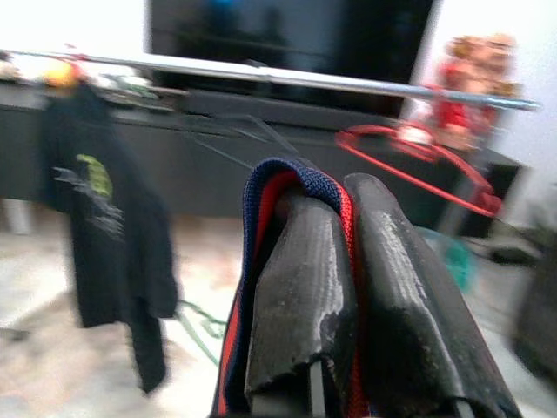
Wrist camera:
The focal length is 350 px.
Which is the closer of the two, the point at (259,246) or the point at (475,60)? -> point at (259,246)
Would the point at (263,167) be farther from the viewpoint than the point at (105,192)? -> no
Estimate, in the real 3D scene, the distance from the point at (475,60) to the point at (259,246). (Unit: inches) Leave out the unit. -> 61.4
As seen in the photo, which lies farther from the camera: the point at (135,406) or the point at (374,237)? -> point at (135,406)
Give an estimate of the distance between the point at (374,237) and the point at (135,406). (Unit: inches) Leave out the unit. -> 39.5
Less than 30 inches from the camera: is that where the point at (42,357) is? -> no
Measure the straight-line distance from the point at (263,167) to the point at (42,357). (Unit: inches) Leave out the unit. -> 44.1
